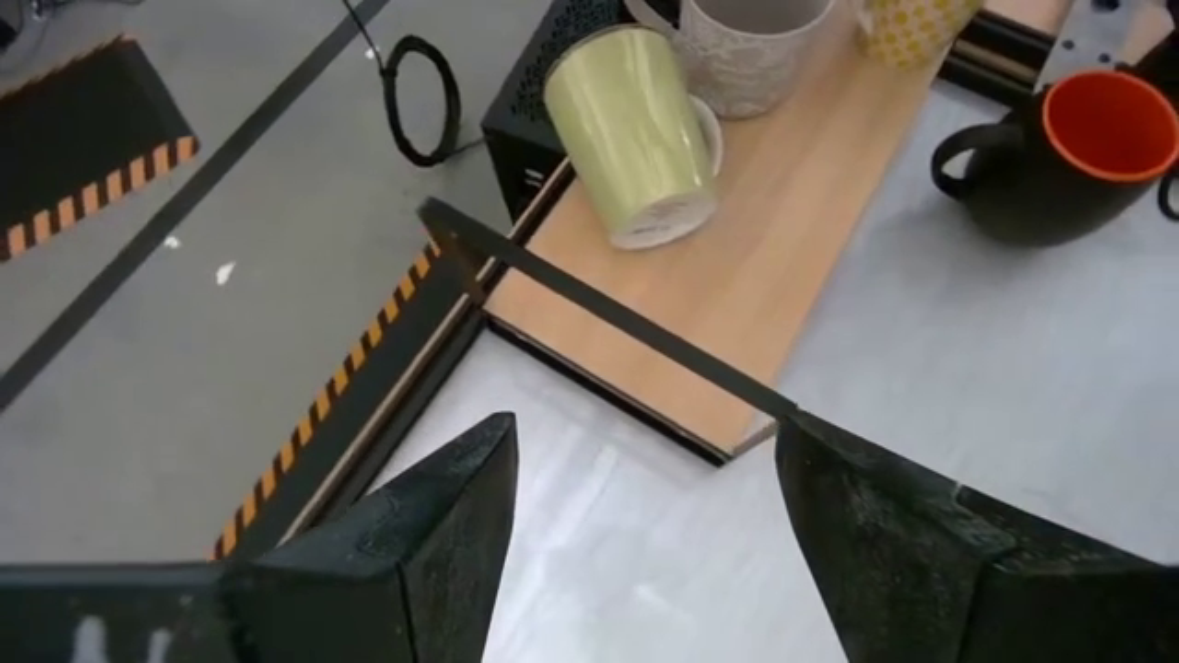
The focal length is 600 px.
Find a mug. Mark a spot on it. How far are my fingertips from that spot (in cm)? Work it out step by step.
Where the fingertips would meet: pixel (649, 441), depth ≈ 11.0 cm
Mug: pixel (1054, 168), depth ≈ 38.7 cm
Ahead = object depth - fingertip depth = 38.7 - 11.0 = 27.7 cm
Right of the fingertips ≈ 29.2 cm
Down from the fingertips ≈ -13.0 cm
Straight-line distance = √(ahead² + right² + down²) = √(27.7² + 29.2² + (-13.0)²) = 42.3 cm
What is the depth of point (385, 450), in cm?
42.3
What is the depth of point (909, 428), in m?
0.43
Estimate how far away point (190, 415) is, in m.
1.31
